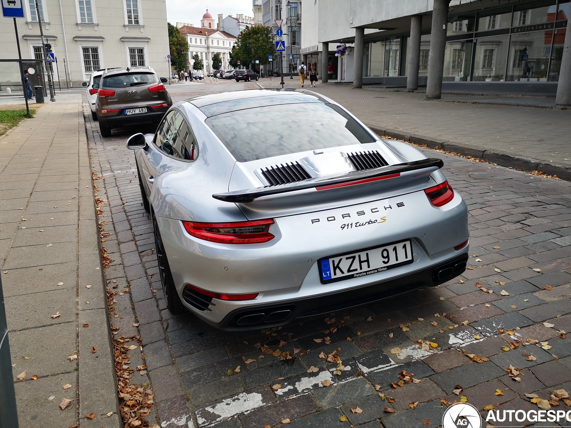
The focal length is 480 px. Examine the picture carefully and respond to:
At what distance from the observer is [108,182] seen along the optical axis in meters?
7.92

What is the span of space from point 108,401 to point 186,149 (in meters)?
1.85

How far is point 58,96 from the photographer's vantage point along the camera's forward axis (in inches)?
1258

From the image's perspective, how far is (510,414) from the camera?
7.74 ft

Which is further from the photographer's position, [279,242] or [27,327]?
[27,327]

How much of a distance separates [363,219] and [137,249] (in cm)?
295

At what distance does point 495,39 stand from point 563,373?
2333 cm

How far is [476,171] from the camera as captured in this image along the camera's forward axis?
758 centimetres

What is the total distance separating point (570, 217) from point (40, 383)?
17.0 ft

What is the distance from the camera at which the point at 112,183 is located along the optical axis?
7.85 metres

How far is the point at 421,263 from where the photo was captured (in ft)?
9.45

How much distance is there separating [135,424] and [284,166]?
64.6 inches

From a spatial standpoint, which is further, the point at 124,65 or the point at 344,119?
the point at 124,65

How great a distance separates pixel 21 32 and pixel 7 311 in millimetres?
48844

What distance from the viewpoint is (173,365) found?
2.90 meters

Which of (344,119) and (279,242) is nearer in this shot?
(279,242)

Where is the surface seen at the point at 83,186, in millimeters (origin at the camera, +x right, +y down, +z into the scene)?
(-2888, -393, 6853)

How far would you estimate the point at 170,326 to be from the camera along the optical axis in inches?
132

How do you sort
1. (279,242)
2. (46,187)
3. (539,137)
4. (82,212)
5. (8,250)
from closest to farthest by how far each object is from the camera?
(279,242) < (8,250) < (82,212) < (46,187) < (539,137)

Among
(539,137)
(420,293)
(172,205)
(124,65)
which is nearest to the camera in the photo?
(172,205)

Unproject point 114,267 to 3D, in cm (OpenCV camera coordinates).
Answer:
(-159, 50, 446)

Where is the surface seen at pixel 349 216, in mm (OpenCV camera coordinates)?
(354, 11, 2674)

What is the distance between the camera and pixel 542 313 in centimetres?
327
